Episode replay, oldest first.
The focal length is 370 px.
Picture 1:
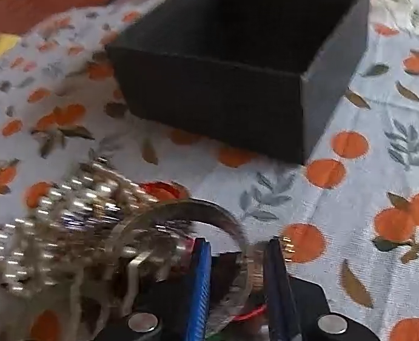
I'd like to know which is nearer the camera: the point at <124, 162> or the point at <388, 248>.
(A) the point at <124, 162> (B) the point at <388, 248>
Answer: (B) the point at <388, 248>
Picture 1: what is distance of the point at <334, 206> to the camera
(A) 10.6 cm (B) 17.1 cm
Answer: (B) 17.1 cm
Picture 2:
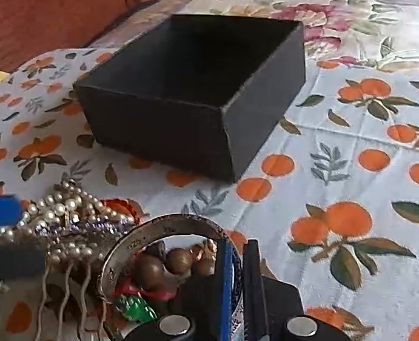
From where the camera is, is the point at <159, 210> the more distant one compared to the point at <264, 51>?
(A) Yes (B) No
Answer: (B) No
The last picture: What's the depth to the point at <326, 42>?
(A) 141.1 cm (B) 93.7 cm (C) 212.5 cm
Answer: (B) 93.7 cm
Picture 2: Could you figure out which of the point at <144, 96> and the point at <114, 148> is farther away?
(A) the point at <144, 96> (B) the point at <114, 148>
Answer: (B) the point at <114, 148>
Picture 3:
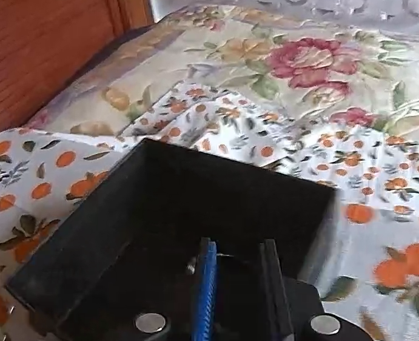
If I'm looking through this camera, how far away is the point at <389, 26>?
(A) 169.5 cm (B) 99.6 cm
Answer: (A) 169.5 cm
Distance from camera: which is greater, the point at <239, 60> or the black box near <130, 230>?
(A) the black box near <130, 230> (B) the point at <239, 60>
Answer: (B) the point at <239, 60>
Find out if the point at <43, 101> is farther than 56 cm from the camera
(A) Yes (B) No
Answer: (A) Yes
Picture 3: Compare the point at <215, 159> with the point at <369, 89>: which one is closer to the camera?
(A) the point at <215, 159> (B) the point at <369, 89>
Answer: (A) the point at <215, 159>
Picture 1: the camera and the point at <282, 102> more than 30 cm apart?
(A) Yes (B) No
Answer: (B) No
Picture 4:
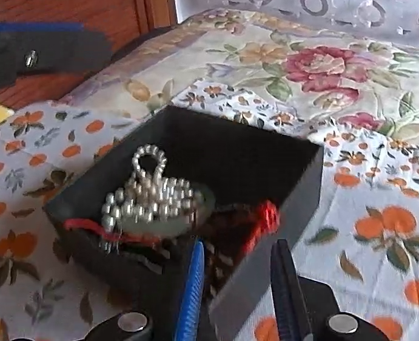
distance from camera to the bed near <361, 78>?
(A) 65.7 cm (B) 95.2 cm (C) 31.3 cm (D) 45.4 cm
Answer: (B) 95.2 cm
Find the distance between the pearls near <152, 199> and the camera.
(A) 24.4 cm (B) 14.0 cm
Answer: (A) 24.4 cm
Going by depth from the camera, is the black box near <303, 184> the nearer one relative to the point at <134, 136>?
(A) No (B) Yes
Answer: (B) Yes
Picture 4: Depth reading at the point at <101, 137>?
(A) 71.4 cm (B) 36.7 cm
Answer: (B) 36.7 cm
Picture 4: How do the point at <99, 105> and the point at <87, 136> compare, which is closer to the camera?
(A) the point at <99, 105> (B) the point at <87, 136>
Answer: (B) the point at <87, 136>
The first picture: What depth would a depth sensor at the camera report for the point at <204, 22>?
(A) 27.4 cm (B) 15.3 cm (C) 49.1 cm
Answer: (A) 27.4 cm
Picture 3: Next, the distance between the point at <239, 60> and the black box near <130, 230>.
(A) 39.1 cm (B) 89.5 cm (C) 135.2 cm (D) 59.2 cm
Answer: (B) 89.5 cm
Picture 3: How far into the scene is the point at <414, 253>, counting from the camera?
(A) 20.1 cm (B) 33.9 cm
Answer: (A) 20.1 cm
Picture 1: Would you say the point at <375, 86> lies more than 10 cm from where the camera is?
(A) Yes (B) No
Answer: (A) Yes
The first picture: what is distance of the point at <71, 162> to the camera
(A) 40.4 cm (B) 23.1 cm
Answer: (B) 23.1 cm
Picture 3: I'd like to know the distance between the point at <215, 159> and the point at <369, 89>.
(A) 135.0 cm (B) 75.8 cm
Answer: (B) 75.8 cm
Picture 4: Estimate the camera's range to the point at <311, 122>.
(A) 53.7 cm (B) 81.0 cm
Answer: (B) 81.0 cm
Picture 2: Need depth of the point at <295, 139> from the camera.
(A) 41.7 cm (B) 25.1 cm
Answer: (B) 25.1 cm
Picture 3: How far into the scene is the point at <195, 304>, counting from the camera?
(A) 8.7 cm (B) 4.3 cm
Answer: (A) 8.7 cm
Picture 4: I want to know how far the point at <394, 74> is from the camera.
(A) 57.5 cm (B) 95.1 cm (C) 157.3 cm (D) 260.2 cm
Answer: (B) 95.1 cm
